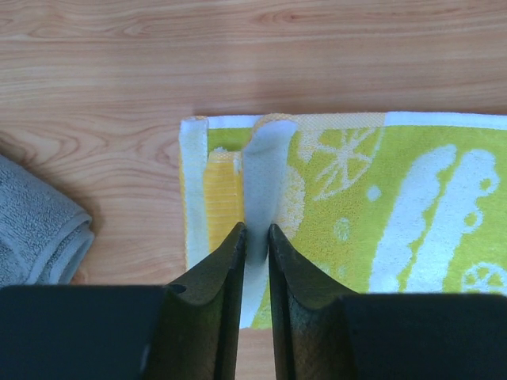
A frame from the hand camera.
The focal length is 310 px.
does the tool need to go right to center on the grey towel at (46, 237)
nope
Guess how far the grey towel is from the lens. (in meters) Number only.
0.172
